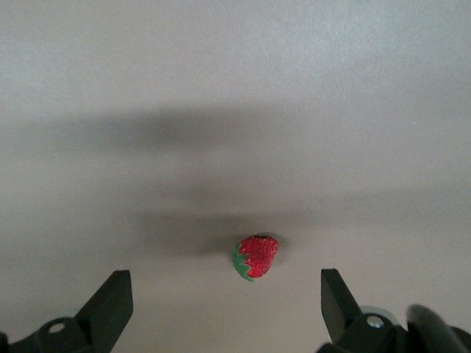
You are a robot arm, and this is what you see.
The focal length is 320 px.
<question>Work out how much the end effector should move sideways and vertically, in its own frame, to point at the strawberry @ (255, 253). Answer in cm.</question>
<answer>1.8 cm to the right and 2.2 cm down</answer>
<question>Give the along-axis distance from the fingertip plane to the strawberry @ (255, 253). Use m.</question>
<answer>0.074 m</answer>
